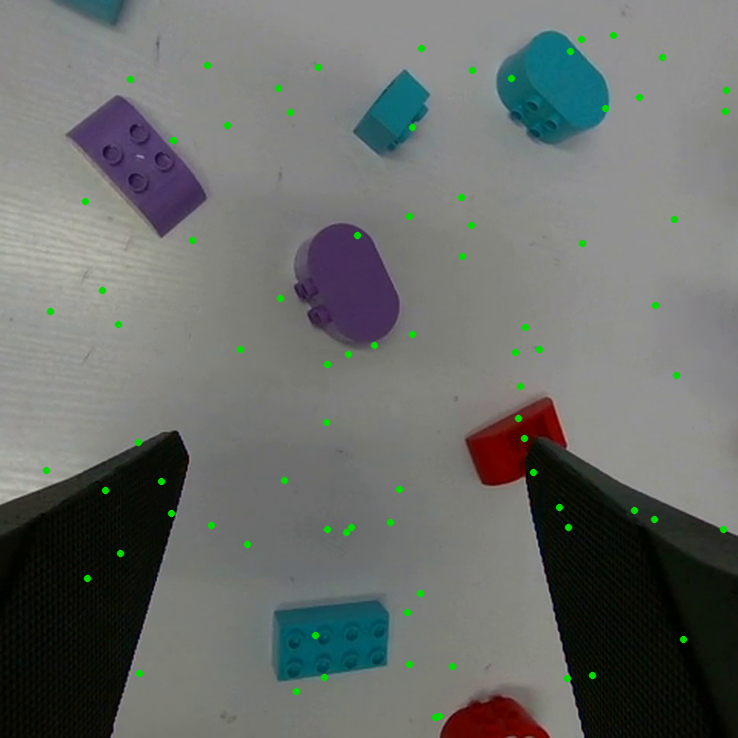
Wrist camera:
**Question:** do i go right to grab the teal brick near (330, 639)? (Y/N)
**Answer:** N

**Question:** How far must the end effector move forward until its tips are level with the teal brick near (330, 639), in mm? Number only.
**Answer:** 14

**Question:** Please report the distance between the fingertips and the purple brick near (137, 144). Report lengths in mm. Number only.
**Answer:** 206

